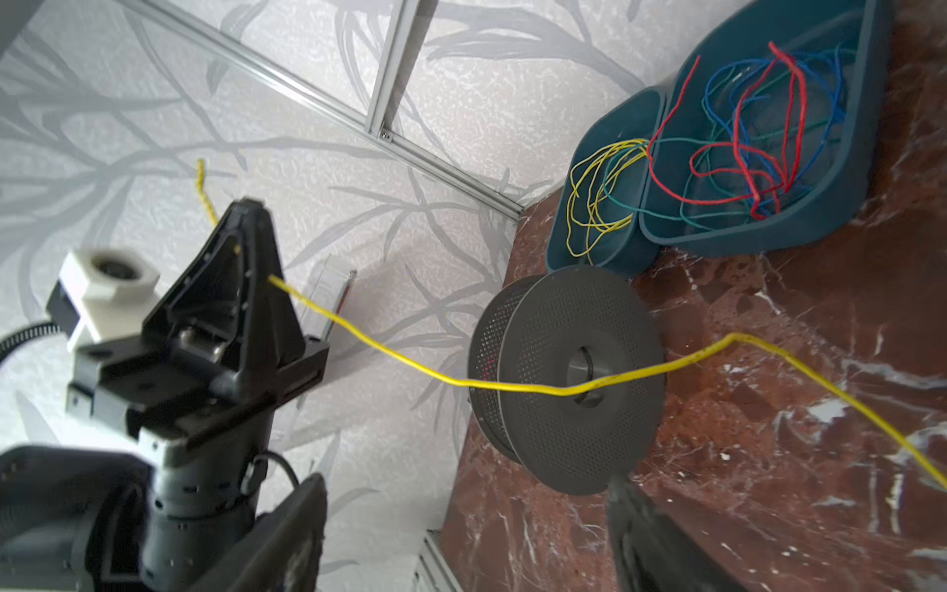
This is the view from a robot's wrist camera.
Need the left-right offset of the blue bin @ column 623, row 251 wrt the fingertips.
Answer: right by 19.3 centimeters
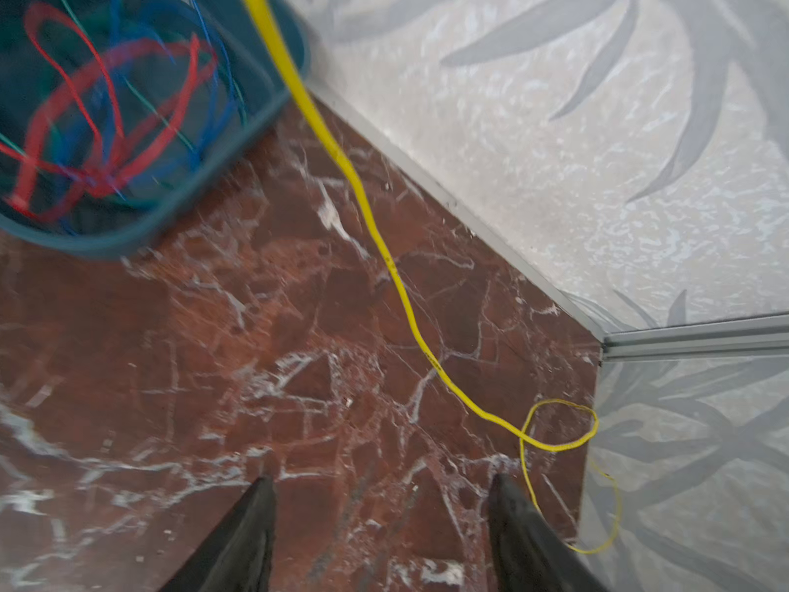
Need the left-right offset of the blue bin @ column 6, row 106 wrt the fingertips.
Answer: left by 24.1 centimeters
